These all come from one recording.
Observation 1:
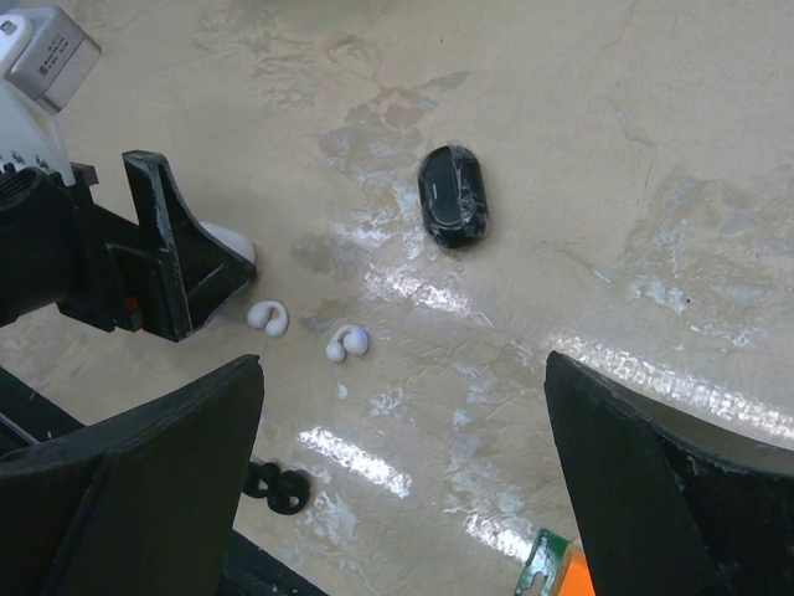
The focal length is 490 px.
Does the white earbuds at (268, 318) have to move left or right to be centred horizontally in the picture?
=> Right
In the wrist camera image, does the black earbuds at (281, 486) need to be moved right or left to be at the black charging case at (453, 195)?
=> Right
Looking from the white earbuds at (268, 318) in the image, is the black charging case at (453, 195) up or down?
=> Up
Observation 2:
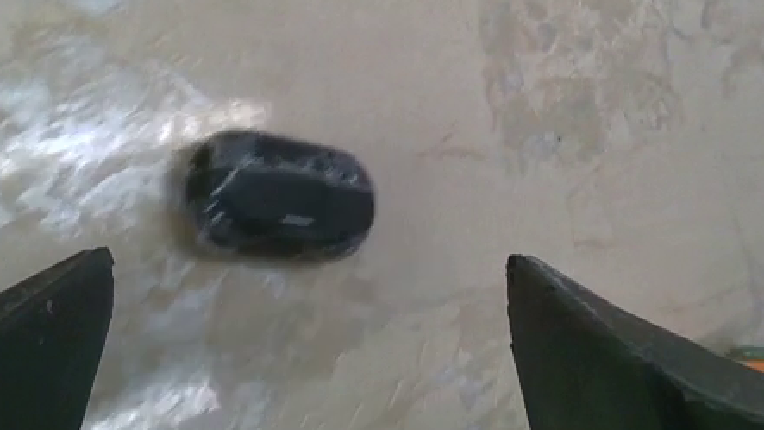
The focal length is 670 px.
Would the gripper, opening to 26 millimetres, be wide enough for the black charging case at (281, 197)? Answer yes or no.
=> No
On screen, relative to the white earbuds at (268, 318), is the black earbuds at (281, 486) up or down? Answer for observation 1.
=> Down
